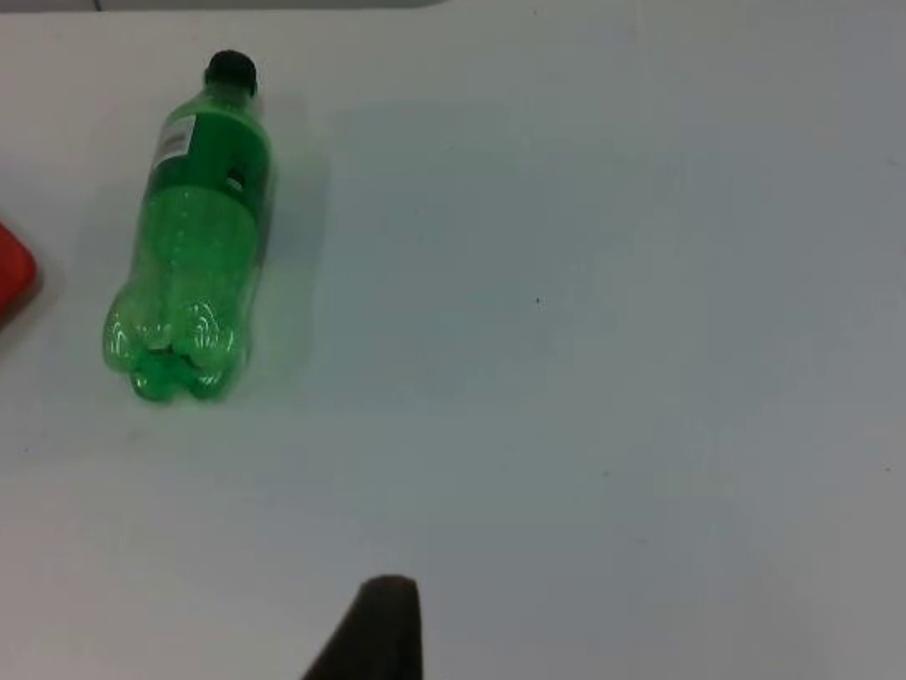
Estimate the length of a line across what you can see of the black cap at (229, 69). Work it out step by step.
Actual size ≈ 2.7 cm
Edge pixels: (210, 64), (257, 76)
Size in pixels = √((257 - 210)² + (76 - 64)²) = 49 px
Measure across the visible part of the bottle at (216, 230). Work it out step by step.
Actual size ≈ 6.0 cm
Edge pixels: (140, 215), (261, 239)
Size in pixels = √((261 - 140)² + (239 - 215)²) = 123 px
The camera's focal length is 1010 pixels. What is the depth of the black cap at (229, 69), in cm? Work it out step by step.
Depth = focal length × actual size / size in pixels = 1010 × 2.7 / 49 = 55.7 cm
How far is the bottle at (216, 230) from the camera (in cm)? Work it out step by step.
Depth = focal length × actual size / size in pixels = 1010 × 6.0 / 123 = 49.3 cm
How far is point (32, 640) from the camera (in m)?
0.418
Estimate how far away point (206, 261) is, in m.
0.489
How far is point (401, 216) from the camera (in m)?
0.573
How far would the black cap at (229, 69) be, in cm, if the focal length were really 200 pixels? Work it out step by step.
Depth = focal length × actual size / size in pixels = 200 × 2.7 / 49 = 11.0 cm
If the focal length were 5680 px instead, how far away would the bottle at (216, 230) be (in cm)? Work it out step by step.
Depth = focal length × actual size / size in pixels = 5680 × 6.0 / 123 = 277.1 cm
